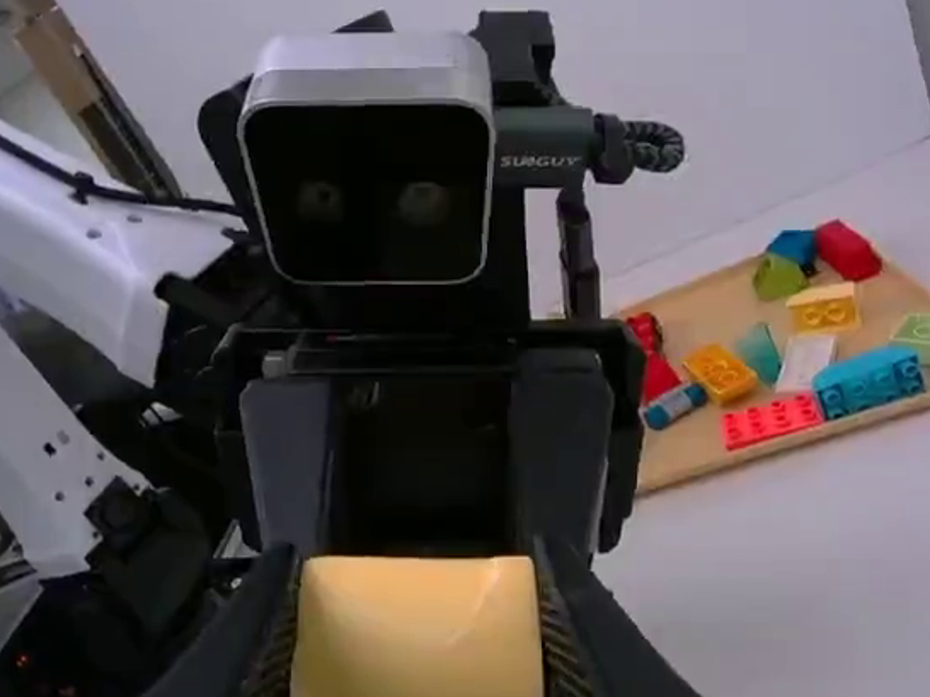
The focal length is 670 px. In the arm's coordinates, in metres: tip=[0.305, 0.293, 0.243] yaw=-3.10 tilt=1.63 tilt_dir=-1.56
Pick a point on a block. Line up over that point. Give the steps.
Block: pixel (419, 651)
Where the gripper would land: (426, 578)
Error right in the picture ≈ -0.001 m
Error up in the picture ≈ -0.012 m
Picture right, in the arm's axes = (cos(yaw), sin(yaw)) = (cos(-3.10), sin(-3.10)) = (-0.999, -0.042)
Picture up, in the arm's axes = (-sin(yaw), cos(yaw)) = (0.042, -0.999)
Move = error right × picture right + error up × picture up = -0.001 × (-0.999, -0.042) + (-0.012) × (0.042, -0.999) = (0.000, 0.012) m
Goal = tip + move = (0.305, 0.293) + (0.000, 0.012) = (0.305, 0.305) m
Length of the move = √(0.000² + 0.012²) = 0.012 m
Lined up before the move (within 0.02 m)? 0.012 < 0.02, so yes
